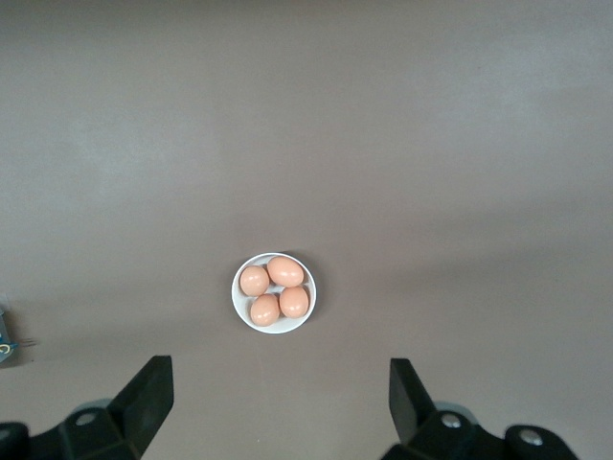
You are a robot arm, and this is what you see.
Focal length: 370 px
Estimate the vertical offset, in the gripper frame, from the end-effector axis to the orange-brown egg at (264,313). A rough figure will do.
Down: 9cm
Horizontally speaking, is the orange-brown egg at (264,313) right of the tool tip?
No
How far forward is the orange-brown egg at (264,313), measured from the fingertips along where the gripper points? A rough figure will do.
33cm
